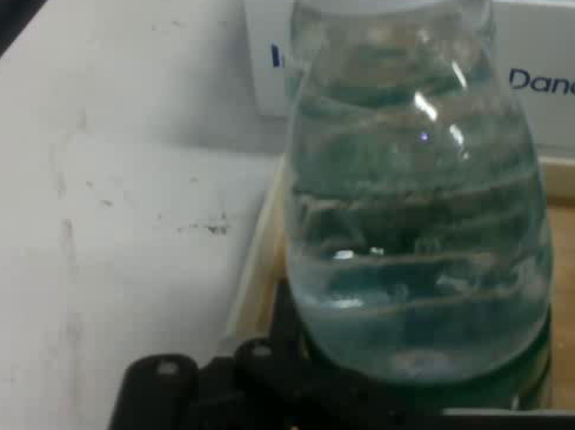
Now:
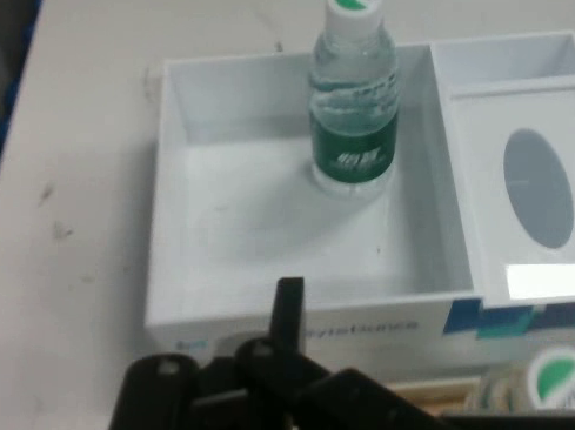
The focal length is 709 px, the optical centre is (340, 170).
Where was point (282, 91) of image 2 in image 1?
out of view
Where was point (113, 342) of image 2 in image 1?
[186, 81]
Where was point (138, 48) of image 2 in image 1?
out of view
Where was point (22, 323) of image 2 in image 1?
[87, 47]
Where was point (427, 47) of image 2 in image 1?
out of view
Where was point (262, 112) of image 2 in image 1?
out of view
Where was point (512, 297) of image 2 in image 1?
out of view
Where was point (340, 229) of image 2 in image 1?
hidden
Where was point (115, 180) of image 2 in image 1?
out of view
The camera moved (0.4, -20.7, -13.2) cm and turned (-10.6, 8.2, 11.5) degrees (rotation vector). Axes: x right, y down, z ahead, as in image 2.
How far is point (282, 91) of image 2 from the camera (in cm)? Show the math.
Same point in image 1: out of view, so can't triangulate
Depth by eye ≈ 55.4 cm
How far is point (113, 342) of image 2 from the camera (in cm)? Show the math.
Same point in image 1: (186, 81)
Lens distortion: small
With the camera's turn undone = (186, 81) rotated by (10.6, -8.2, -11.5) degrees = (38, -17)
Parallax in y = -17 - 342 = -359 px
Pixels from centre = -17 - 170 = -187 px
Depth = (focal length × move down - pixels from centre × move ahead) / parallax = (709 × (-20.7) - (-187) × (-13.2)) / (-359) = (-14676.3 - 2468.4) / (-359) = -17144.7 / (-359) = 47.8 cm
